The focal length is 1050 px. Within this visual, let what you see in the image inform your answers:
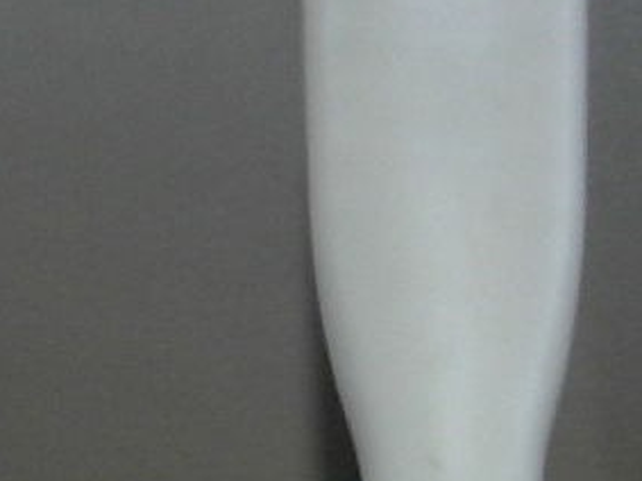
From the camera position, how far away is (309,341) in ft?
0.778

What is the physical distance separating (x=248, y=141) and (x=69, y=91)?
0.048 meters

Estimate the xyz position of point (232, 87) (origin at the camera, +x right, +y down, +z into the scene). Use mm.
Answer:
(-20, -35, 249)

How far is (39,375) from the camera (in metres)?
0.254

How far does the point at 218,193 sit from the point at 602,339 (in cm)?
9.3

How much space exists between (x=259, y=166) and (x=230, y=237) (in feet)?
0.058

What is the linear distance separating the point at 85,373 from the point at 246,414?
4.2 cm

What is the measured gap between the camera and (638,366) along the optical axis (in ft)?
0.713

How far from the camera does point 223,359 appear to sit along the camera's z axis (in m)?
0.242

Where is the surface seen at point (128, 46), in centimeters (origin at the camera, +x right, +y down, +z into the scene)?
(-4.6, -4.6, 25.8)

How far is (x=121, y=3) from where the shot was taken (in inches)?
10.21

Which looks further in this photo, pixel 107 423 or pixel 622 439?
pixel 107 423

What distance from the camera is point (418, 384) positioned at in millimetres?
174

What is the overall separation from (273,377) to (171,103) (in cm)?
6.9

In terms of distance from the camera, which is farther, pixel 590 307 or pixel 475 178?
pixel 590 307

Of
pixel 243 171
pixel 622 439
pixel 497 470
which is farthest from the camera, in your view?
pixel 243 171

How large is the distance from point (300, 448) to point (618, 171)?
0.303 feet

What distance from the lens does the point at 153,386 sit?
24.6cm

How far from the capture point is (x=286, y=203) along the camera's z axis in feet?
0.795

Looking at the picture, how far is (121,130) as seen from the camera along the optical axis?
0.839 ft

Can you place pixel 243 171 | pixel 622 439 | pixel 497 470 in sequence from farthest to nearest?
pixel 243 171 → pixel 622 439 → pixel 497 470

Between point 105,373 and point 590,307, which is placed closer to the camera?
point 590,307

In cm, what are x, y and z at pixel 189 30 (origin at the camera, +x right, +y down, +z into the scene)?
(-3.1, -4.9, 25.4)
